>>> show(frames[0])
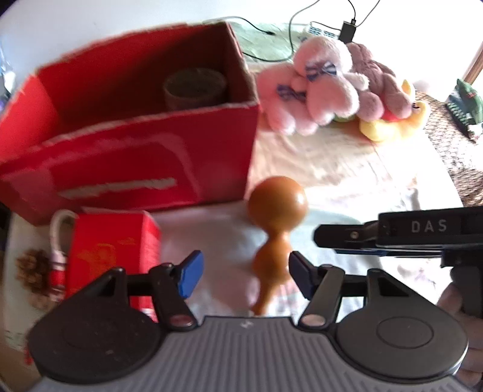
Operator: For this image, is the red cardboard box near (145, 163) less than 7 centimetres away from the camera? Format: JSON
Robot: {"answer": false}
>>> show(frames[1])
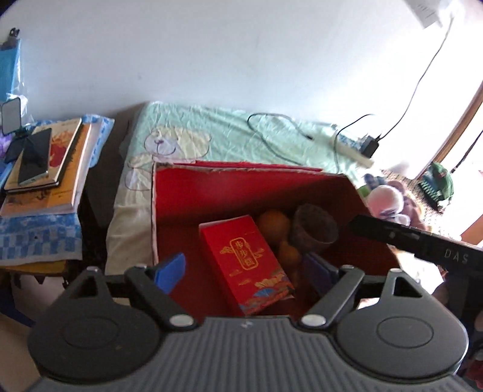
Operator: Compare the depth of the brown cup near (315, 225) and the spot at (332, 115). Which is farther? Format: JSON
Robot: {"answer": "spot at (332, 115)"}
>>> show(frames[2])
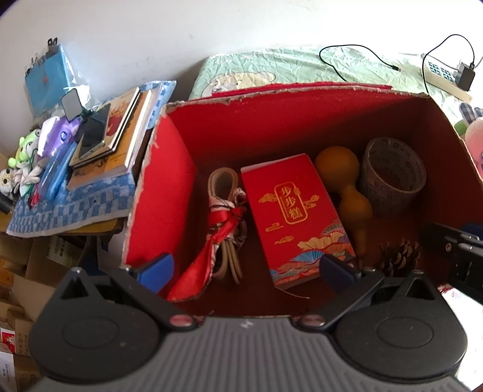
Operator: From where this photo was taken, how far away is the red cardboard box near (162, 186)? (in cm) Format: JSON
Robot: {"answer_cm": 19.3}
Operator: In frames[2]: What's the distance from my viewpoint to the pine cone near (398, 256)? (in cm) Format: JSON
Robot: {"answer_cm": 17.6}
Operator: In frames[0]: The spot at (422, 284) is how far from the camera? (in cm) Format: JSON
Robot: {"answer_cm": 21.7}
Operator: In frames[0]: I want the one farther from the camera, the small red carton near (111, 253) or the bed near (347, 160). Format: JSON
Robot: {"answer": "bed"}
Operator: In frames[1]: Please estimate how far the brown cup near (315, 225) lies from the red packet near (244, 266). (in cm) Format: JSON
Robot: {"answer_cm": 17.6}
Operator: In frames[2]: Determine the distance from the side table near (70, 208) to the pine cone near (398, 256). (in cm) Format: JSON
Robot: {"answer_cm": 54.2}
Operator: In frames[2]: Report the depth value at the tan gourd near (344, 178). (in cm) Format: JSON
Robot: {"answer_cm": 23.4}
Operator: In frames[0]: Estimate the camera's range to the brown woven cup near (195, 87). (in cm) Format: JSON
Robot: {"answer_cm": 29.2}
